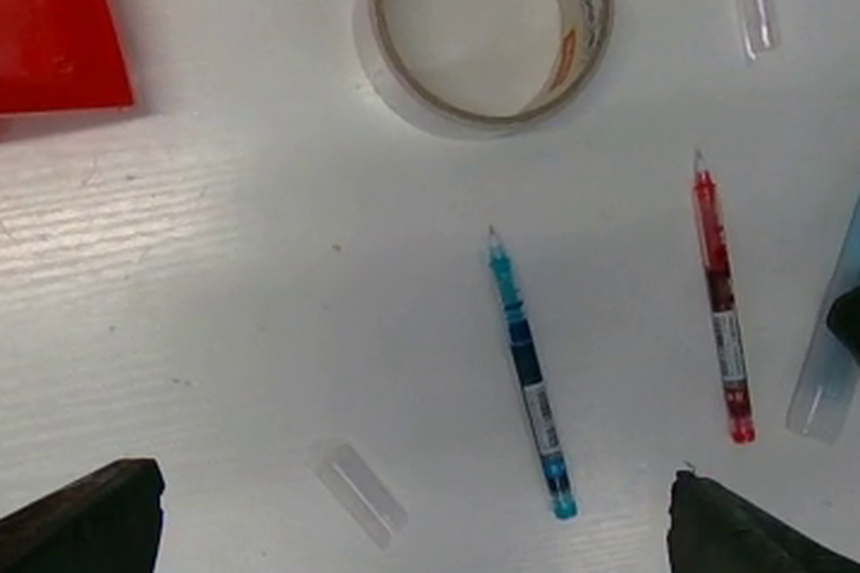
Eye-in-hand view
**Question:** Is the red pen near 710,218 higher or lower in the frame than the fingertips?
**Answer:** higher

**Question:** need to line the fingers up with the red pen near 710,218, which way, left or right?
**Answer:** right

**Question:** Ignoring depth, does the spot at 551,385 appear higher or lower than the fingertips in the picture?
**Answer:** higher

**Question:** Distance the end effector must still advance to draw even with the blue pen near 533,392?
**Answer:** approximately 15.4 centimetres

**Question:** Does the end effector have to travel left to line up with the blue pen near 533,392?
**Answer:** nope

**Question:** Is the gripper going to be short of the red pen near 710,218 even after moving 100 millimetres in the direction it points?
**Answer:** yep

